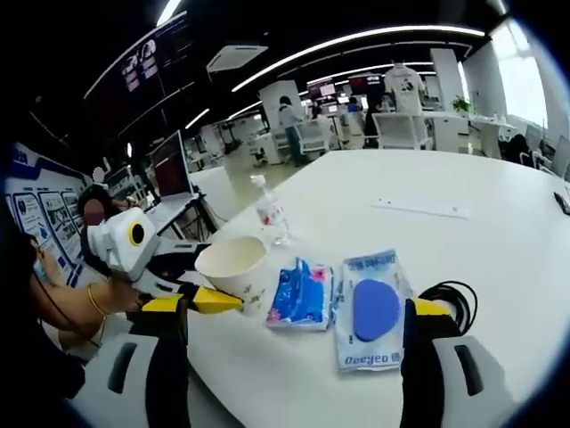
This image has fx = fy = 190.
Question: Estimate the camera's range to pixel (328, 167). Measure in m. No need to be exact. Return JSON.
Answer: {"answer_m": 0.9}

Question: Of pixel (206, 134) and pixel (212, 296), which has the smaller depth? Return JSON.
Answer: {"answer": "pixel (212, 296)"}

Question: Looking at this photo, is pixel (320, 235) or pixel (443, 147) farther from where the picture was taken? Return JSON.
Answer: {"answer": "pixel (443, 147)"}

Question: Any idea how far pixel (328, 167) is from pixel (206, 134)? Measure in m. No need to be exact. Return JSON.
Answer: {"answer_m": 5.8}

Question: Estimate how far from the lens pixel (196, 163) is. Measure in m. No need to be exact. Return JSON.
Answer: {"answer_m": 5.2}

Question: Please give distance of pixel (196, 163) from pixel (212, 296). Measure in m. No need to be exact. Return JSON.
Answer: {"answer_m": 6.1}

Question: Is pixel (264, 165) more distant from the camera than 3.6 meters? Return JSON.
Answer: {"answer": true}

